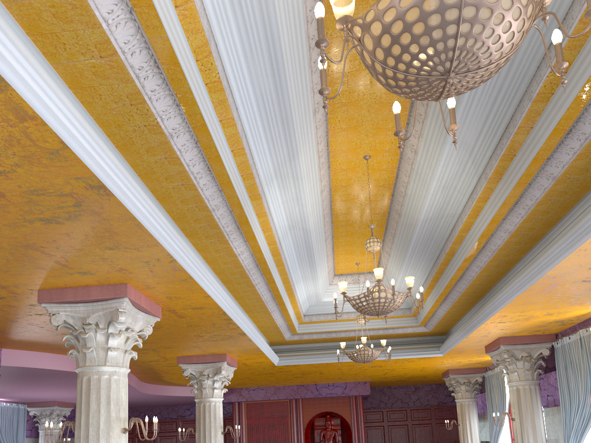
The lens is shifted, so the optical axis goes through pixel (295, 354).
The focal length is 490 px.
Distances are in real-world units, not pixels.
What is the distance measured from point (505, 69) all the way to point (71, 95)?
3.42 metres

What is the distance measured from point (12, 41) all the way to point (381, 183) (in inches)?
210

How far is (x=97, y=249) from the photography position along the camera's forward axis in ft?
14.8

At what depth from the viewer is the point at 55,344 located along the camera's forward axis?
8464 millimetres

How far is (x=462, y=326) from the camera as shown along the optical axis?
32.4ft

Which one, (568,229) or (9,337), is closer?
(568,229)

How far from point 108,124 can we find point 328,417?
14.3 meters

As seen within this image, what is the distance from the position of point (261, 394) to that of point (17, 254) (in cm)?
1257

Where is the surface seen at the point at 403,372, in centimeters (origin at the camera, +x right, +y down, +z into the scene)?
(323, 55, 1473)

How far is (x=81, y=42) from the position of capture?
2889 mm

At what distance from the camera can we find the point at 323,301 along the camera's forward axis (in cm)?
1108

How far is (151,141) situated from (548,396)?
9.32m

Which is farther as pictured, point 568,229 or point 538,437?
point 538,437

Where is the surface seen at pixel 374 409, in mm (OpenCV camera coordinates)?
(2981, 2087, 18569)

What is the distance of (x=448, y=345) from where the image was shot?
10.8 m

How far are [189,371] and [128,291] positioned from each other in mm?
4942

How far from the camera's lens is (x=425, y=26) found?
5.97 feet

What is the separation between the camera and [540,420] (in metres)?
9.66

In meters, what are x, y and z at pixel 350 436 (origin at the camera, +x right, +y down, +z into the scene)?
(1.88, 2.84, 17.01)

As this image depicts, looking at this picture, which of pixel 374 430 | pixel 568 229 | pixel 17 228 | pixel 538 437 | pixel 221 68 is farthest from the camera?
pixel 374 430

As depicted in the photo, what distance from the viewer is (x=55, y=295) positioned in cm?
554

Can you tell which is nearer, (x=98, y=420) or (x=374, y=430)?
(x=98, y=420)

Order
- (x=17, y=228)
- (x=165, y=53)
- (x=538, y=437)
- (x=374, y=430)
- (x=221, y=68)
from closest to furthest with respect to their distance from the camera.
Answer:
(x=165, y=53)
(x=221, y=68)
(x=17, y=228)
(x=538, y=437)
(x=374, y=430)
